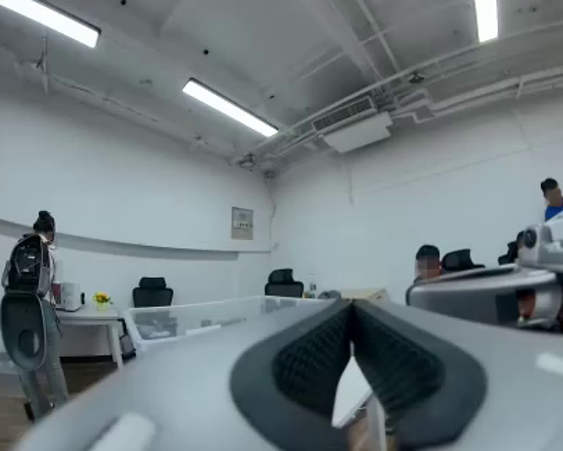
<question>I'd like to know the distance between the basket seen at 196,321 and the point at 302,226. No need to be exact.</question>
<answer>3.0 meters</answer>
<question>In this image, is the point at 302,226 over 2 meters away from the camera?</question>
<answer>yep</answer>
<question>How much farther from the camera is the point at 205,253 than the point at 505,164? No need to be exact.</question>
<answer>1.8 meters</answer>
